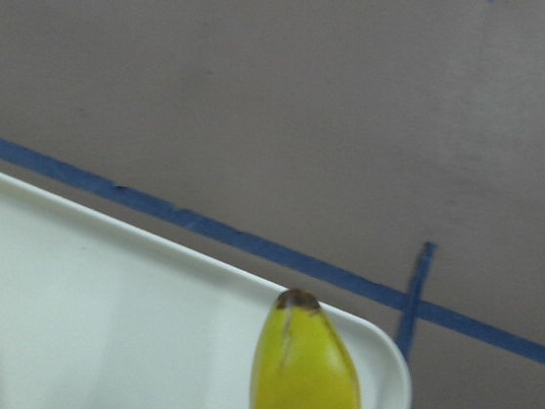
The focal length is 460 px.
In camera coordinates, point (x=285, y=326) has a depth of 14 cm.
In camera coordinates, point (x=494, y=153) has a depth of 28 cm.
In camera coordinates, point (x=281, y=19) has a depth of 26 cm.
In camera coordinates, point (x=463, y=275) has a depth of 26 cm.
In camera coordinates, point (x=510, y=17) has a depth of 30 cm.
